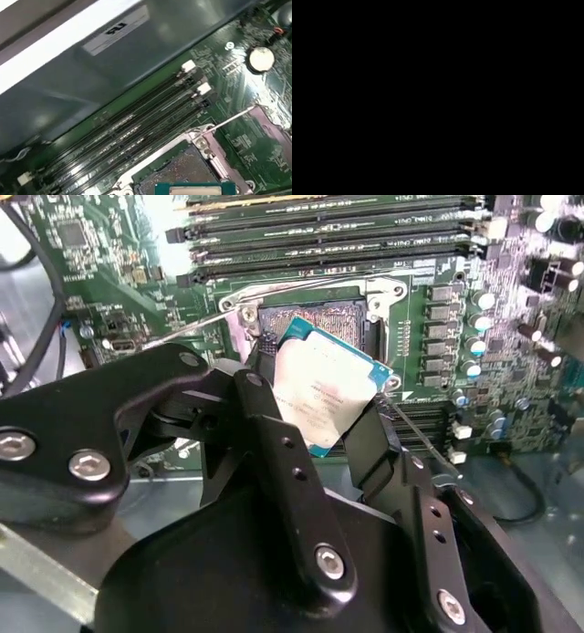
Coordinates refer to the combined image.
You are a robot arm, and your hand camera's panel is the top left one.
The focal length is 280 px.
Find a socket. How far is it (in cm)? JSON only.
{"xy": [182, 174], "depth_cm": 22.0}
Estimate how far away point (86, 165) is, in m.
0.221
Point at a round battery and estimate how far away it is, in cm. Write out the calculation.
Pixel: (261, 59)
Edge pixels: (247, 60), (274, 60)
Size in the image = 274 - 247 = 27 px
True size ≈ 2.2 cm
Distance = focal length × true size / size in the image = 280 × 2.2 / 27 = 22.8 cm
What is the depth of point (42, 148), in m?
0.219
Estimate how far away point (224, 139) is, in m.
0.226
